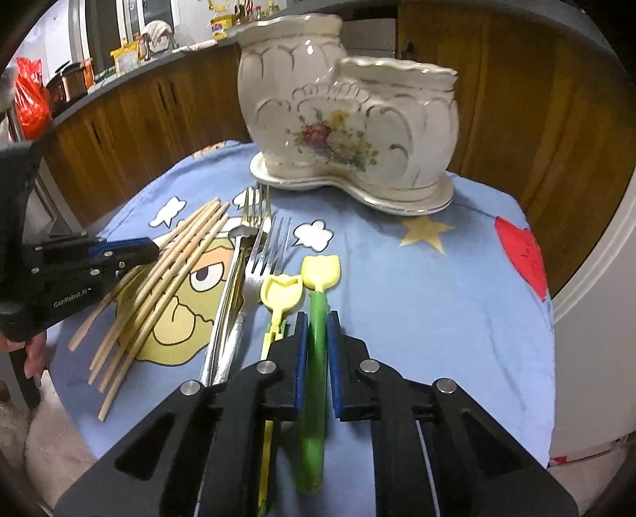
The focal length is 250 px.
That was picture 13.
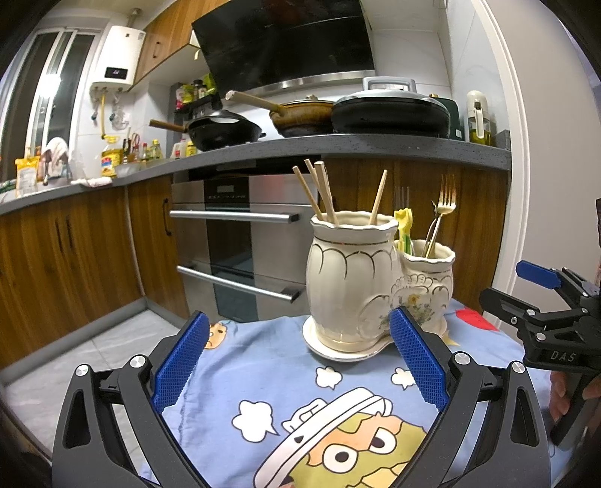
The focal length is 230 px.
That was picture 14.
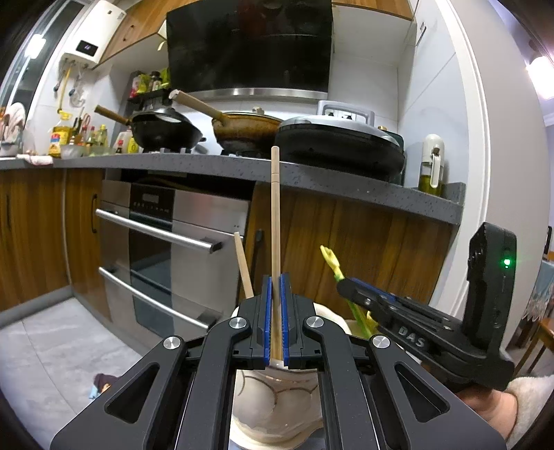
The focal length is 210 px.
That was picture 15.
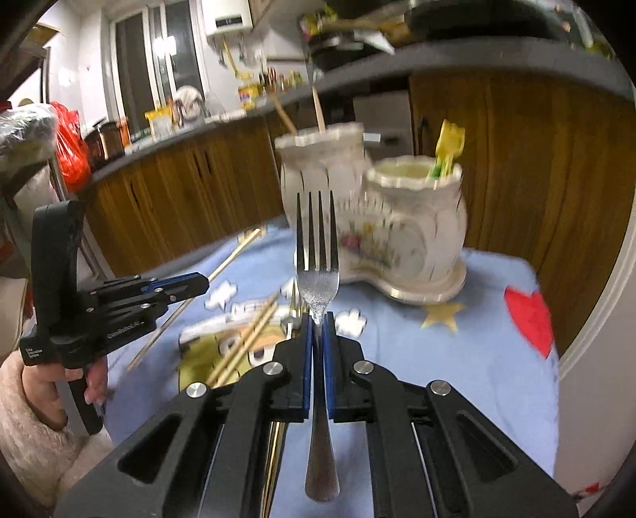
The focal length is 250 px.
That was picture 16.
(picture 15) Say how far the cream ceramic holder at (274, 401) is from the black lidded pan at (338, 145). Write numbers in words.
three hundred fifty-six millimetres

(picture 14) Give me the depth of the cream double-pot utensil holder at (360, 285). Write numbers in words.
one hundred eighty-nine millimetres

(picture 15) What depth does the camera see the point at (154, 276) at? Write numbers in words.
five hundred thirty-two millimetres

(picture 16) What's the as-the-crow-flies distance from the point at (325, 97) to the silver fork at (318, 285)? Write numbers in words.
seven hundred twenty-five millimetres

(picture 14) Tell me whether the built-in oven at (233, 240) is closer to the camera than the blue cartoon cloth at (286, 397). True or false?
false

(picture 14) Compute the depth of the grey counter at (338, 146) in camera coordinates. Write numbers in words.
four hundred fifty-one millimetres

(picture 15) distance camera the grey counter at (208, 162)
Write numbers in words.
four hundred fourteen millimetres

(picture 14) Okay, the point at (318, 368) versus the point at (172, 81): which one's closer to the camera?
the point at (318, 368)

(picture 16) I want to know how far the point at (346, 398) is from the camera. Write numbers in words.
sixty-seven millimetres

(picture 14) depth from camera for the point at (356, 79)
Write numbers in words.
eight hundred forty-one millimetres

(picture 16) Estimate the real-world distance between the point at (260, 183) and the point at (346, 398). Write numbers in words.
one thousand four hundred forty millimetres

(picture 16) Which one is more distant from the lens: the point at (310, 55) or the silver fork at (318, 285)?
the point at (310, 55)

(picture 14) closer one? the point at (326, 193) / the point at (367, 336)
the point at (326, 193)

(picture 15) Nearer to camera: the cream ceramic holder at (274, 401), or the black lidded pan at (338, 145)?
the cream ceramic holder

